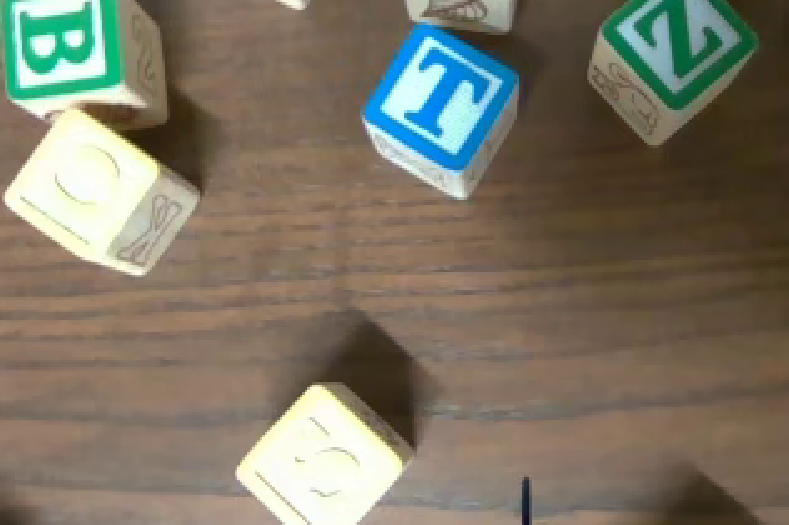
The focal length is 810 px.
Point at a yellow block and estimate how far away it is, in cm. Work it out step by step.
Position in the image: (323, 468)
Opposite edges: (277, 421), (371, 507)
Apparent span = sqrt((371 - 277)**2 + (507 - 421)**2) = 127 px
Real span ~ 3.0 cm
Depth = focal length * real span / apparent span = 810 * 3.0 / 127 = 19.1 cm
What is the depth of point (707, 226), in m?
0.229
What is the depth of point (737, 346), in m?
0.225
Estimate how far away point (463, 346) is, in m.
0.226
